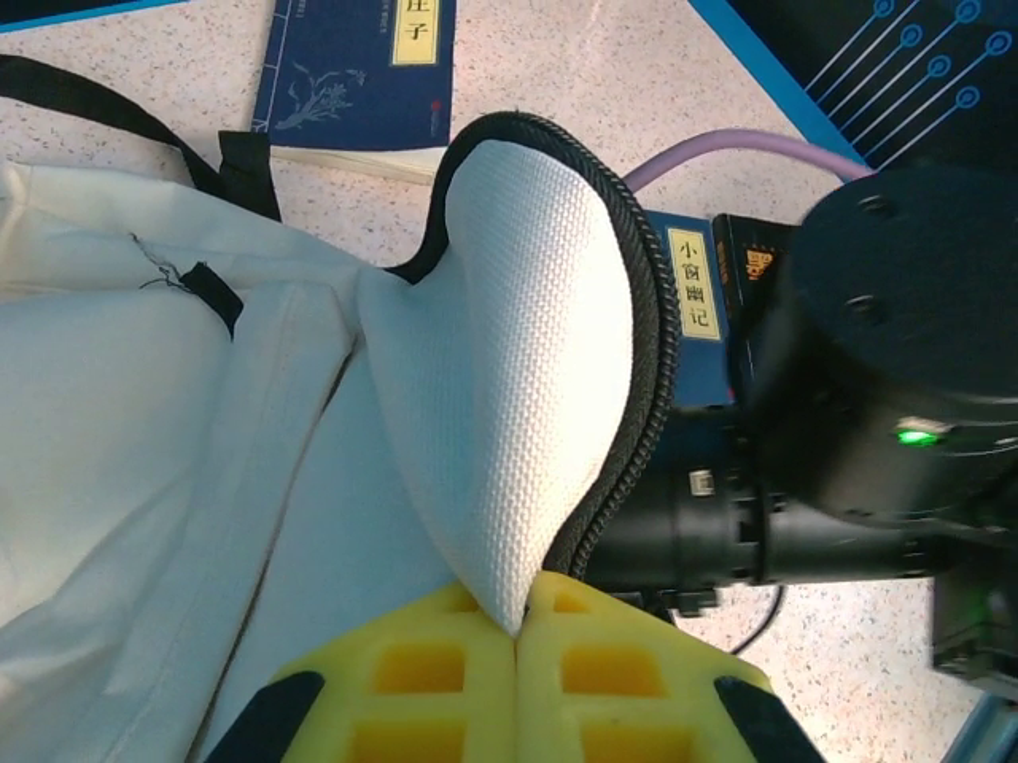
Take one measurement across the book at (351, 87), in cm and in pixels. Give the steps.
Actual span ~ 12.9 cm
Opposite edges: (260, 83), (450, 92)
Apparent span = sqrt((450 - 260)**2 + (92 - 83)**2) = 190 px
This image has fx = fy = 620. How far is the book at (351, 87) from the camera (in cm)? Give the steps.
Distance from the camera = focal length * actual span / apparent span = 620 * 12.9 / 190 = 42.1 cm
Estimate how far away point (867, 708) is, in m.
0.384
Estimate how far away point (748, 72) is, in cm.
60.3
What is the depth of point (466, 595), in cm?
8.1
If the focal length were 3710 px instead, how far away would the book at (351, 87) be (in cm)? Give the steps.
Distance from the camera = focal length * actual span / apparent span = 3710 * 12.9 / 190 = 251.9 cm
